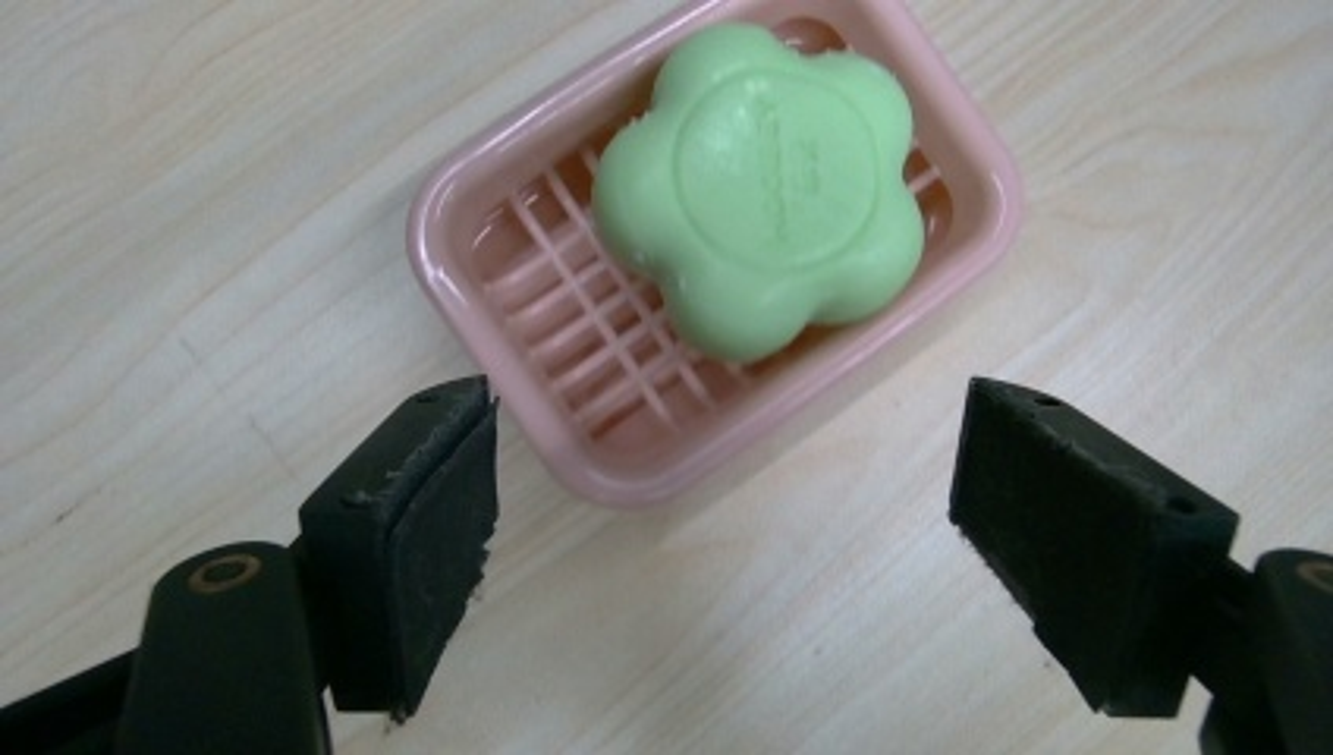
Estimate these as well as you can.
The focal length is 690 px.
Can the hand, opened 1 inch, get around the green flower-shaped soap bar? True or false?

false

Which is farther away in this picture, the pink soap dish or the green flower-shaped soap bar?

the pink soap dish

